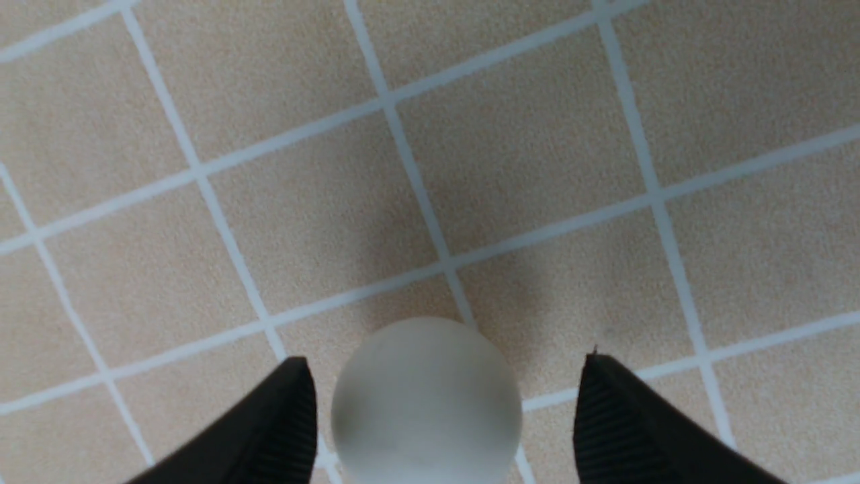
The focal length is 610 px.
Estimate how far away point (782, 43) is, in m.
0.122
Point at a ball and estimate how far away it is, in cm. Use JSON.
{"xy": [425, 405], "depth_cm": 10.9}
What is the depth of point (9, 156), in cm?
14.7
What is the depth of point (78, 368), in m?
0.160
